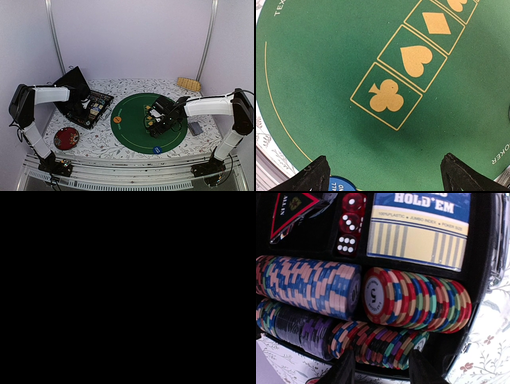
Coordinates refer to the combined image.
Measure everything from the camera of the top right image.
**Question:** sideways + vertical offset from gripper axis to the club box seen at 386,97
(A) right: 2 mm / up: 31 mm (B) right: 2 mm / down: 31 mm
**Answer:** A

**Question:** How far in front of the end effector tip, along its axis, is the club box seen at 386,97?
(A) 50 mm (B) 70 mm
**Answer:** A

